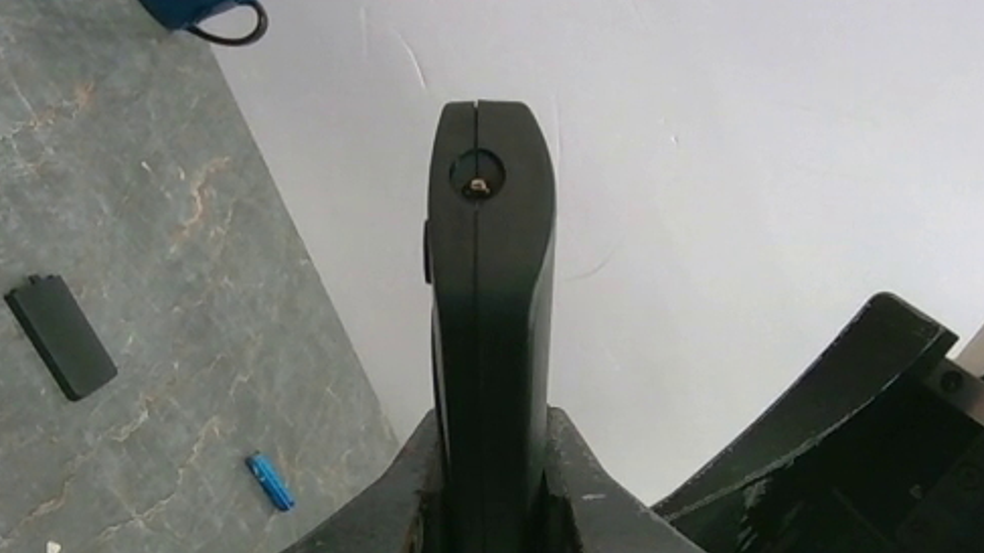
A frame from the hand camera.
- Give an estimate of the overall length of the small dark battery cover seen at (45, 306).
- That's around 0.058 metres.
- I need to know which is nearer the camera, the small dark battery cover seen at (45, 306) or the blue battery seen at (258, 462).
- The small dark battery cover.
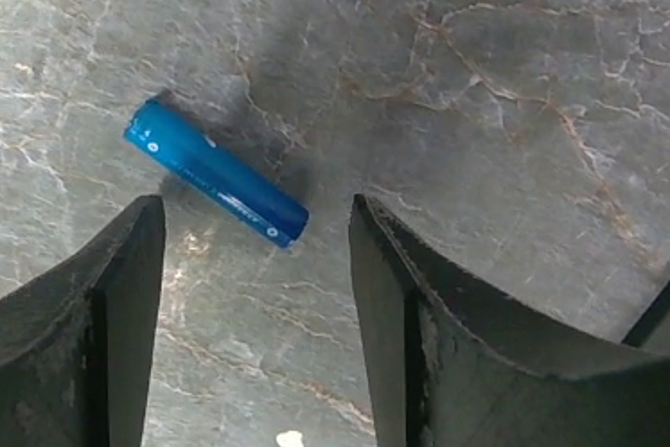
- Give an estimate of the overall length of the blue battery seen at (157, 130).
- That's around 0.042 metres.
